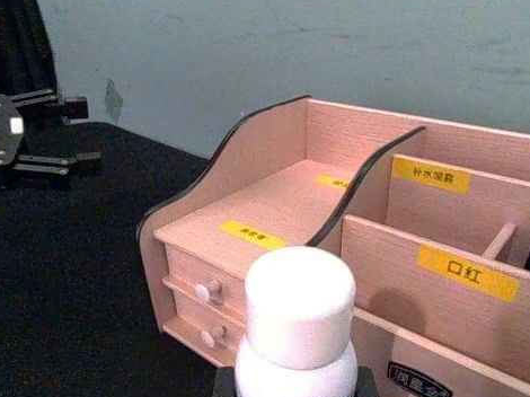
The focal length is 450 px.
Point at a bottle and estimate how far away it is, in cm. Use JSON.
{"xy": [294, 372], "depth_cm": 12.9}
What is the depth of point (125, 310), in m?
0.356
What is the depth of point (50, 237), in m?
0.465
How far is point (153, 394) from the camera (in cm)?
28.3
